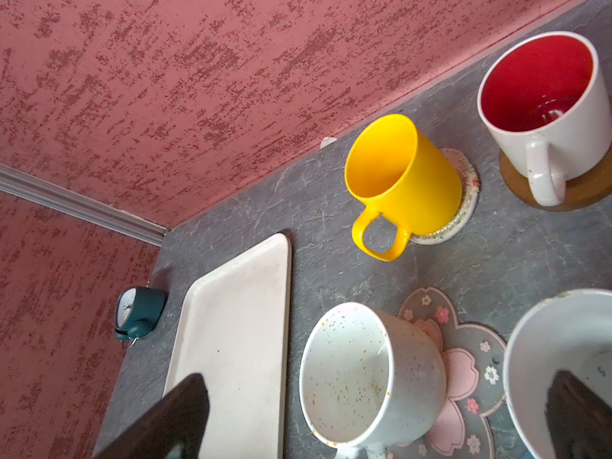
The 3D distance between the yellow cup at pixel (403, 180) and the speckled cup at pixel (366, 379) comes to 18.0 centimeters.
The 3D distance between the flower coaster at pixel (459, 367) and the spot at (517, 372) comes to 12.7 centimeters.
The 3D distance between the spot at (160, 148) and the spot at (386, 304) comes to 50.6 centimeters.
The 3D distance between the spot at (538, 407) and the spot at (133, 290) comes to 74.3 centimeters.
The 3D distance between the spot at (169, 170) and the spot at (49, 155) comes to 20.7 centimeters.
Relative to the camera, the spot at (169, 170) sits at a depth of 73.9 centimeters.
